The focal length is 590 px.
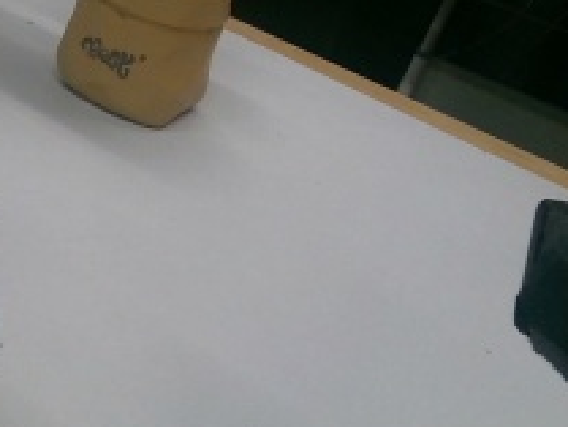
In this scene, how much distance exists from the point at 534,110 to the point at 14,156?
1.682 meters

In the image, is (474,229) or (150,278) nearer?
(150,278)

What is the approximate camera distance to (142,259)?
0.754 feet

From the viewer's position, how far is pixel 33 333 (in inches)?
7.29

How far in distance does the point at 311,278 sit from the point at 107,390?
105 millimetres

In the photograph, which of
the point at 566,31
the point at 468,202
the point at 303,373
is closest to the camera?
the point at 303,373

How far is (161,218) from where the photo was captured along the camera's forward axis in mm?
255

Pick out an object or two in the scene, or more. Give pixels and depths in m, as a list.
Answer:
- holder (139, 36): 0.283 m

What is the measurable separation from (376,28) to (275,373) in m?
1.640

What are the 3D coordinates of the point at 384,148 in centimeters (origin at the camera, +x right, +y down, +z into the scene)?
(6.3, -4.3, 39.3)

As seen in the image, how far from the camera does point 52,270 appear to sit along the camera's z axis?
20.9 cm

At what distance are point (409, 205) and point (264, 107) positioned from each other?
11.3 centimetres

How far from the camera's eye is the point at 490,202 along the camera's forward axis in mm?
379

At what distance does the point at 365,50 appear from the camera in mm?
1756

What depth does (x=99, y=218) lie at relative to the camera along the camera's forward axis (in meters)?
0.240

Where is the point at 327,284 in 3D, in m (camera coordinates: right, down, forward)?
(0.017, 0.030, 0.258)

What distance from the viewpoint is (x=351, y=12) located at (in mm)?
1729

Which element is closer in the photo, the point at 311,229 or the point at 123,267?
the point at 123,267
